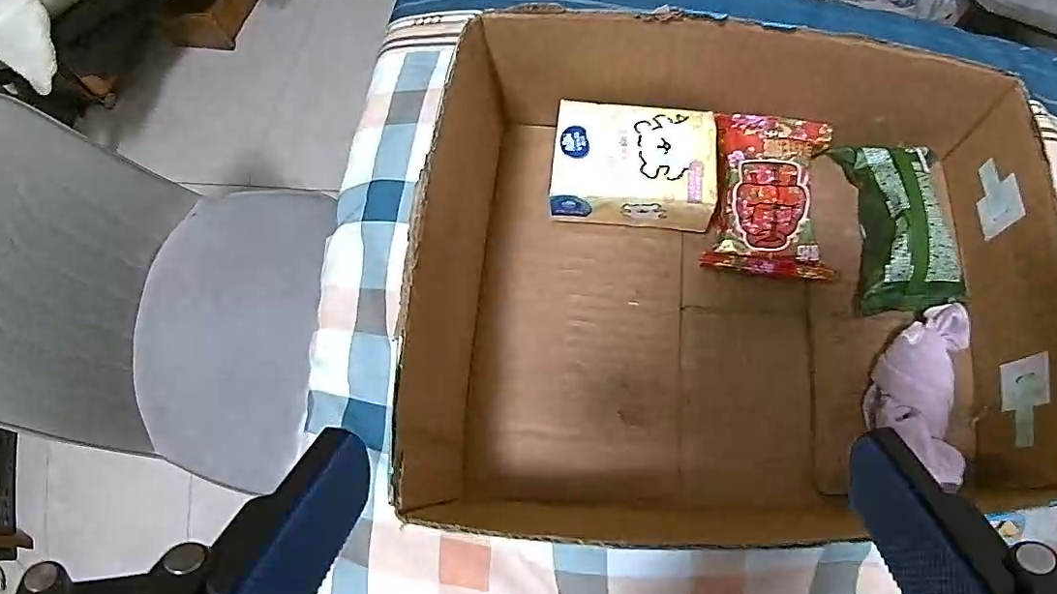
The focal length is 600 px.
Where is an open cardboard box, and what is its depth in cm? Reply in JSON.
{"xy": [446, 221], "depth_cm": 28.6}
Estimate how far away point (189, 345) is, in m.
0.643
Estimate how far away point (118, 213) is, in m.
0.610
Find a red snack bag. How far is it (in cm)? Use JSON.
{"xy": [770, 206], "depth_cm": 34.7}
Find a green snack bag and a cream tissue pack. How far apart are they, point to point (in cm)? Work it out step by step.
Green snack bag: at (903, 230), depth ≈ 31.6 cm
Cream tissue pack: at (635, 179), depth ≈ 32.4 cm
Offset across the image ≈ 16.0 cm
Depth offset = 32.4 - 31.6 = 0.8 cm
Straight-line distance = √(offset across the image² + depth offset²) = √(16.0² + 0.8²) = 16.0 cm
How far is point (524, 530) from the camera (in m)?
0.218
